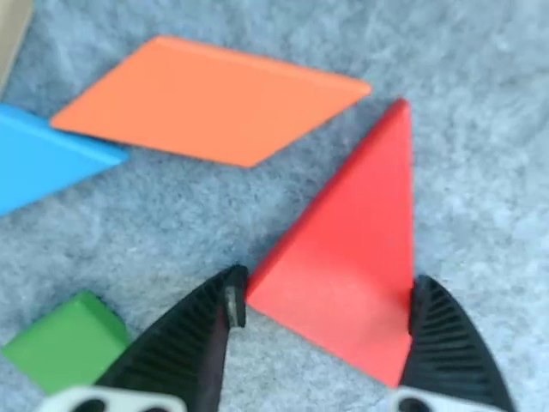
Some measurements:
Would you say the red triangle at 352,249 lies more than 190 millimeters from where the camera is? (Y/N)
N
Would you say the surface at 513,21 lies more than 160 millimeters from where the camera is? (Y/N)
N
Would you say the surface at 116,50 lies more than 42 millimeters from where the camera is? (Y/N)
Y
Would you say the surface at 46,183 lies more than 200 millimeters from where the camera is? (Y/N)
N
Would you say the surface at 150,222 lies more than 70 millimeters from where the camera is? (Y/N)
Y
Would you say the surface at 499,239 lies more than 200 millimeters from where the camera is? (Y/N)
N
